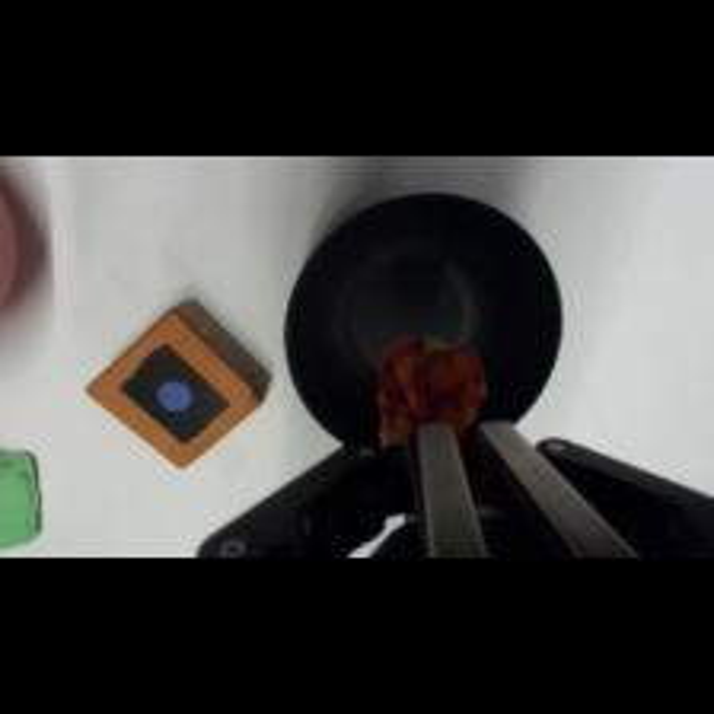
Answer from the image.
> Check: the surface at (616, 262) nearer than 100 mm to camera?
no
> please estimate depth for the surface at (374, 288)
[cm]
28.7 cm
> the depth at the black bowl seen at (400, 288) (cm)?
28.8 cm
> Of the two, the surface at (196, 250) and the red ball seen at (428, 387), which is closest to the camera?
the red ball seen at (428, 387)
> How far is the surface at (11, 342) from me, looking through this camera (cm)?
28.6 cm
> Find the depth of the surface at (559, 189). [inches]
10.9 in
